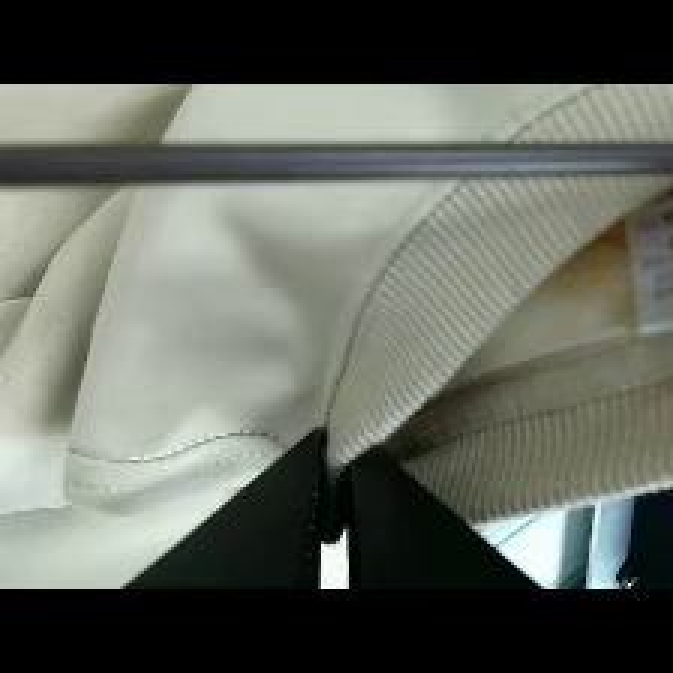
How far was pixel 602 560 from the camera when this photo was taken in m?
0.48

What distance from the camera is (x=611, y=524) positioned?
0.47 meters

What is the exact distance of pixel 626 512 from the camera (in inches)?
18.57

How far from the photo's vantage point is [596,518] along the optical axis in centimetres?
46.0

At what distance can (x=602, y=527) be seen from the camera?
46.8 cm
